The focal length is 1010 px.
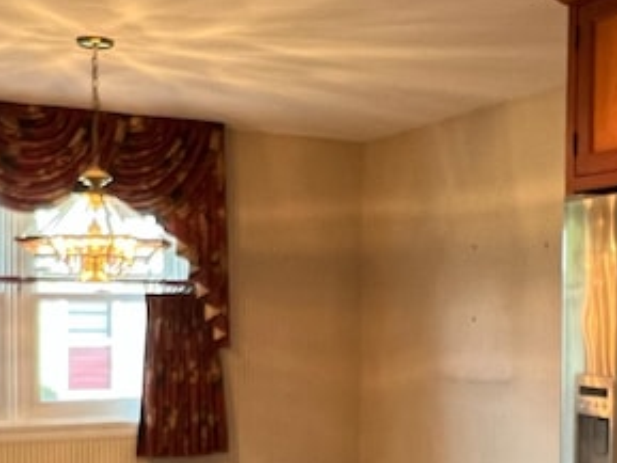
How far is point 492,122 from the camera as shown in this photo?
172 inches

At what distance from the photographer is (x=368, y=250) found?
5347 mm

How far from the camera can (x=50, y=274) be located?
4709 millimetres

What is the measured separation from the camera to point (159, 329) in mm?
4855

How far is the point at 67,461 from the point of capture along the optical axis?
472 cm

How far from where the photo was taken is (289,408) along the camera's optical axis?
5.19 meters

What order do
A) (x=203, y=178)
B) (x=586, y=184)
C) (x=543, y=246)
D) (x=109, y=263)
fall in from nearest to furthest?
(x=586, y=184), (x=109, y=263), (x=543, y=246), (x=203, y=178)

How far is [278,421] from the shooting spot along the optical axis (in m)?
5.15

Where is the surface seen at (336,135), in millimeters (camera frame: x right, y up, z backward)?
(145, 480, -5213)

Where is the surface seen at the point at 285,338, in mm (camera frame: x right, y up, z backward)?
(-119, -550, -5198)

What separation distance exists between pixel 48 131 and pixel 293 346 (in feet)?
5.23

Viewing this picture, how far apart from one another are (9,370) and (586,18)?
3.12 meters

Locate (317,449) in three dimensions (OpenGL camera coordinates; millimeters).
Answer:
(44, -1139, -5233)

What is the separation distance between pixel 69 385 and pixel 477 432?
1938 millimetres

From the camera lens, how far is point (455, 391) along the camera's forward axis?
4.57m

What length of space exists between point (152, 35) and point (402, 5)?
0.88 metres

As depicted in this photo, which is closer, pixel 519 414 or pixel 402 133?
pixel 519 414

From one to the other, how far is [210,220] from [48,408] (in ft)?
3.81

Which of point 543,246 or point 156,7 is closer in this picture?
point 156,7

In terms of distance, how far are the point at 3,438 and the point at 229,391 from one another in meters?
1.09

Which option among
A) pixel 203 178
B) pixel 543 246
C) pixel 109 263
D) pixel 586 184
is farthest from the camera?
pixel 203 178

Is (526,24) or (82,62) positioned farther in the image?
(82,62)

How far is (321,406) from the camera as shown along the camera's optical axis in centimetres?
526
